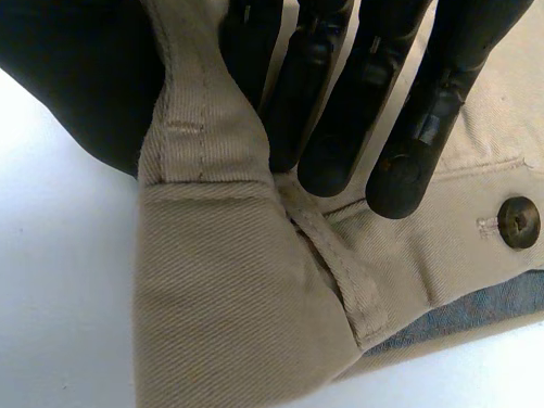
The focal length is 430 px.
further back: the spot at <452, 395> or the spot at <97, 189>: spot at <452, 395>
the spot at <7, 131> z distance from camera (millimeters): 110
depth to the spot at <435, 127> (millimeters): 112
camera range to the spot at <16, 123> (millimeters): 111
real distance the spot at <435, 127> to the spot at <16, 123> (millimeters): 110
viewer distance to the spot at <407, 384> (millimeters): 129
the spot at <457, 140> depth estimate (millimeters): 168
